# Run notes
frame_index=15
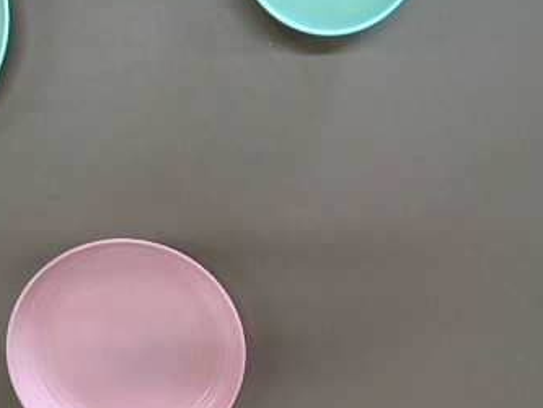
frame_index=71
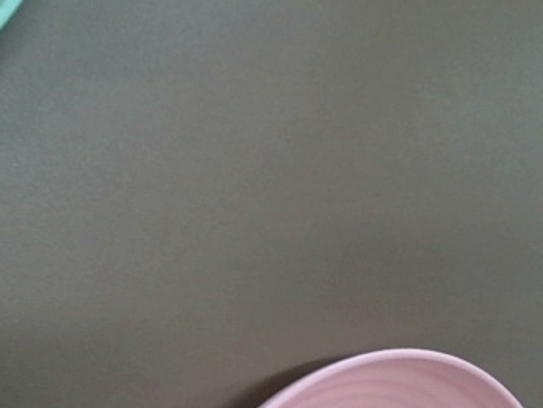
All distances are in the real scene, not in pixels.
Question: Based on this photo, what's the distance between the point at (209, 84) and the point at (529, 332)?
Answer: 7.4 inches

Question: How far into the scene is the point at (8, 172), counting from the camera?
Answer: 7.1 inches

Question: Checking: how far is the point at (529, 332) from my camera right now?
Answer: 11.7 inches

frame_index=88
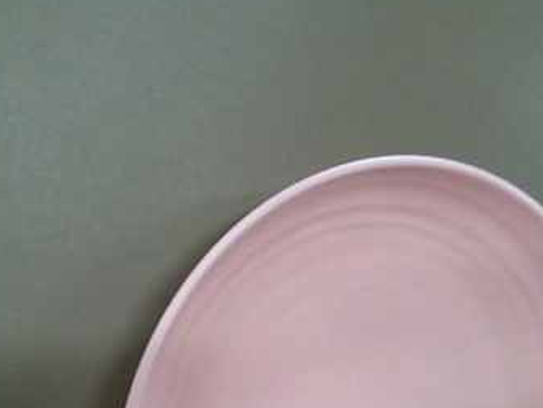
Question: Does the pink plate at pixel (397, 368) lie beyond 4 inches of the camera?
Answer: yes

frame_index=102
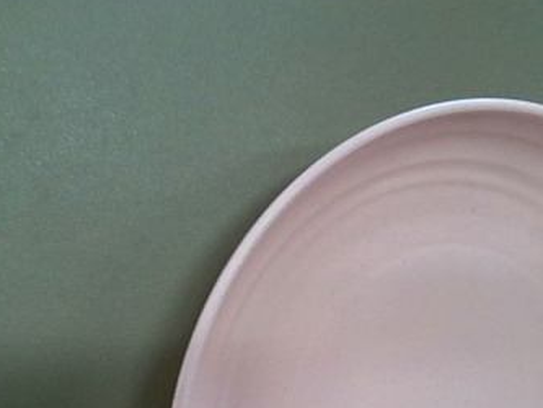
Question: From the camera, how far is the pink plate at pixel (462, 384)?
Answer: 7.9 inches

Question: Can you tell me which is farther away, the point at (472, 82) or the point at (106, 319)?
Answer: the point at (472, 82)

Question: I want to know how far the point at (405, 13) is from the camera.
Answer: 8.1 inches

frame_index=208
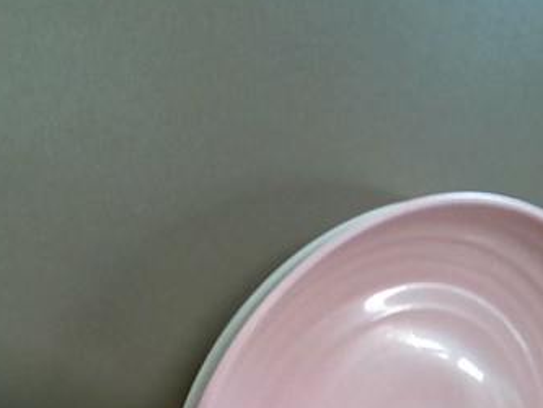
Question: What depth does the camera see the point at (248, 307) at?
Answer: 7.4 inches

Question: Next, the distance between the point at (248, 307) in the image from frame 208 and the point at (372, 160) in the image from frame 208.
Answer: 2.9 inches

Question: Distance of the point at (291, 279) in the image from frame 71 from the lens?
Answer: 9.1 inches

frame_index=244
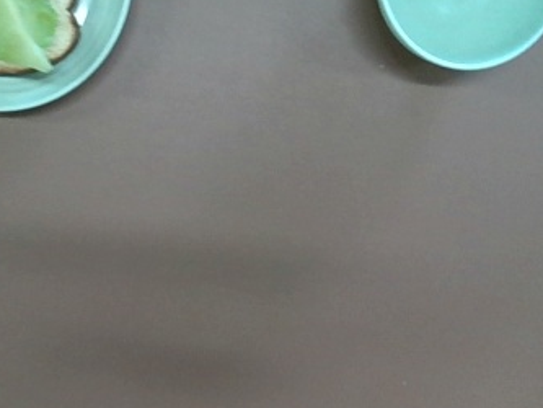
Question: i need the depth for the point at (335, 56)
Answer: 19.8 inches

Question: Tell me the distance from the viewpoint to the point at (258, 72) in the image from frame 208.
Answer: 8.3 inches

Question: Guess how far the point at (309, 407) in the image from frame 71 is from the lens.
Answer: 8.7 inches

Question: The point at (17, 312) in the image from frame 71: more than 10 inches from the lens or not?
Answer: no

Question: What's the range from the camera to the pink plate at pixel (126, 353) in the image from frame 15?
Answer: 20.8 inches

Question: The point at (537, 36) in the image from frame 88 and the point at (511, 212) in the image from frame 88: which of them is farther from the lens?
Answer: the point at (537, 36) in the image from frame 88

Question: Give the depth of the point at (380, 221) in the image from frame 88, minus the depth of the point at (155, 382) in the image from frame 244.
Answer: -11.6 inches

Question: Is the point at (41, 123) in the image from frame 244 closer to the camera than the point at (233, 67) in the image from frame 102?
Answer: no

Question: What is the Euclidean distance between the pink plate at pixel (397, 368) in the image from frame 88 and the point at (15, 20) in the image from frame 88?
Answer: 6.6 inches

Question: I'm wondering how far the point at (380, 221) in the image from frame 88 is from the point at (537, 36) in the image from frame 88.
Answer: 4.3 inches

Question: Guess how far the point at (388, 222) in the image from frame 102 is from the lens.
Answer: 7.6 inches

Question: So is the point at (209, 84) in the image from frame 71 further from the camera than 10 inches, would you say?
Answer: no

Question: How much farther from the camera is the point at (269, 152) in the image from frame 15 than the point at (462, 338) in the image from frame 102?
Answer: 12.5 inches

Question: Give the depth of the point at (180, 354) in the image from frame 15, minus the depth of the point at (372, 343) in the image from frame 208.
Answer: 12.5 inches

